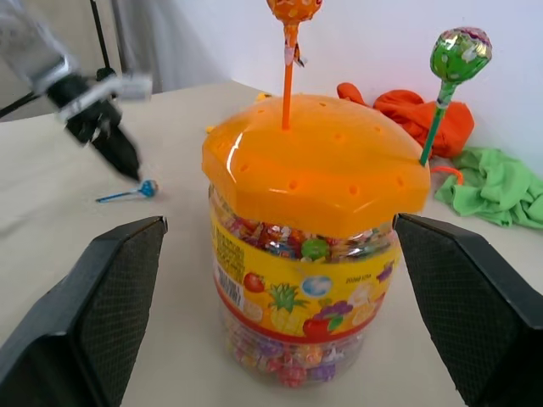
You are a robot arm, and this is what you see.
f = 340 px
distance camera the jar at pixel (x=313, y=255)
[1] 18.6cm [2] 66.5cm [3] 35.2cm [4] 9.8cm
1
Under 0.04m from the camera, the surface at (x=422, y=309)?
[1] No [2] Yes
1
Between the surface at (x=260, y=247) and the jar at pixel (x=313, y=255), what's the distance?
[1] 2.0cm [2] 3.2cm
2
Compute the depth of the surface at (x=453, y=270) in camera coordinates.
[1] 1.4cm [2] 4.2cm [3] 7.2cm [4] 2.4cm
3
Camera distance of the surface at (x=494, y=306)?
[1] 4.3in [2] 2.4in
2
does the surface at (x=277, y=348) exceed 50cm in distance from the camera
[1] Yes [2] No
2
